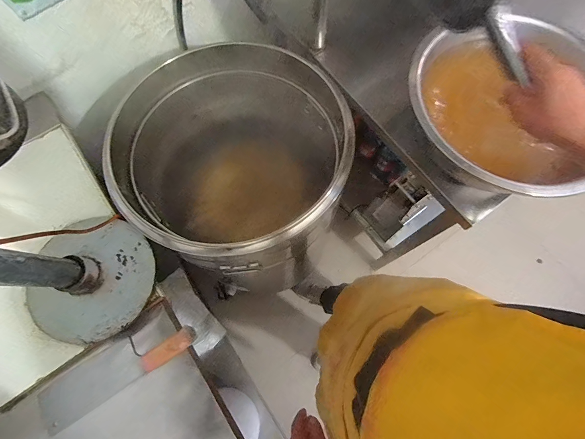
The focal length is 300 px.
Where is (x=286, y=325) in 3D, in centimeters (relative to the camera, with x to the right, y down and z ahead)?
(-2.4, 44.1, 123.9)

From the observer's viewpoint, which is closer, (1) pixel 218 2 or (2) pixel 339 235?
(1) pixel 218 2

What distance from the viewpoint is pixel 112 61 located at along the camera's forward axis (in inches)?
30.51

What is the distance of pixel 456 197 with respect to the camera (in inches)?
23.46

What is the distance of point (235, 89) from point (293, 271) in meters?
0.65

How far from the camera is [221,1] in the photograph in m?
0.78

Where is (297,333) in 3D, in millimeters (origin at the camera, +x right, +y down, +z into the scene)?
(20, 472, 1234)

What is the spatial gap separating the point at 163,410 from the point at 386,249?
2.772ft

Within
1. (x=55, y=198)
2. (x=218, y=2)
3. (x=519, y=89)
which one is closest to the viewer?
(x=519, y=89)

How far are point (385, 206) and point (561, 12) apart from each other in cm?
70.1

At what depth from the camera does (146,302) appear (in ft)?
1.81

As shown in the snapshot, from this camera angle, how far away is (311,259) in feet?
4.22

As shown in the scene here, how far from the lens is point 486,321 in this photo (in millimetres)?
265

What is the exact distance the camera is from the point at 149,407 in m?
0.55

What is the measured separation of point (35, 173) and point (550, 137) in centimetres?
91.2

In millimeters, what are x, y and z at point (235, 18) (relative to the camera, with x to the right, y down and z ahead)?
(-158, -557, 827)

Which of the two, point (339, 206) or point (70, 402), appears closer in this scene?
point (70, 402)

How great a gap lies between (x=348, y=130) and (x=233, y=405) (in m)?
0.91

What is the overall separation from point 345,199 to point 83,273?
93.8 cm

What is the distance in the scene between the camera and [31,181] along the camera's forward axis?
2.096ft

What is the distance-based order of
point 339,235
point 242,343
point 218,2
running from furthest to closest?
point 339,235 > point 242,343 > point 218,2

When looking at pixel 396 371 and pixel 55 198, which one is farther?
pixel 55 198

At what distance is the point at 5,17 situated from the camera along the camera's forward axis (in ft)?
1.89
